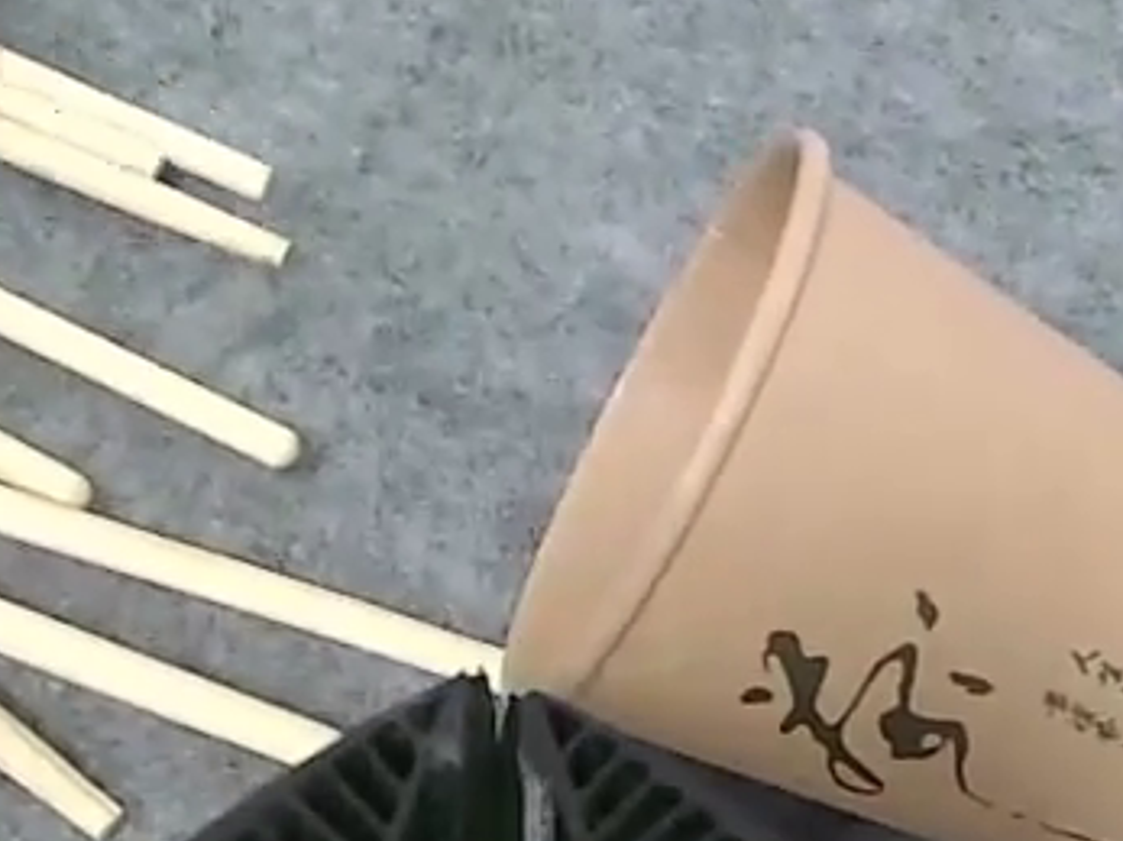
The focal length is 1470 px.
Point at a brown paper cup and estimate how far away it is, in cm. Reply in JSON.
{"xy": [885, 561], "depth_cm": 12.6}
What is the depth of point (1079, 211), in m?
0.200
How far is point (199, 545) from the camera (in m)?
0.162
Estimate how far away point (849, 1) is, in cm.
20.8
